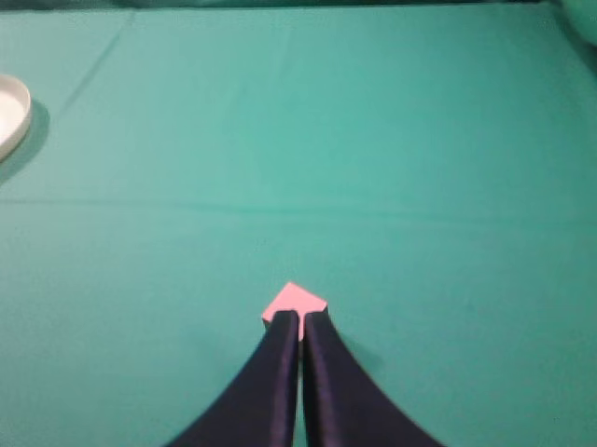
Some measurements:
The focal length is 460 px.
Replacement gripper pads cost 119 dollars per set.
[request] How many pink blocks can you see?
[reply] There is one pink block.
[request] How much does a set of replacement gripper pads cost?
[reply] 119 dollars
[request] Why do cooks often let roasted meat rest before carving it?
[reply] Resting helps the meat keep more of its juices when it is cut.
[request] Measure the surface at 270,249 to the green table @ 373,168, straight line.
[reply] 0.101 m.
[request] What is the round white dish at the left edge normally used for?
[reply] A dish like that is normally used for holding or serving food.
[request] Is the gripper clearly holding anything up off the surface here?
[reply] No, nothing is clearly being held up, though the dark gripper part overlaps the edge of a small pink block in view.
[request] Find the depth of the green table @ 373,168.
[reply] 0.349 m.
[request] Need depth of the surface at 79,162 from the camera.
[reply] 0.378 m.
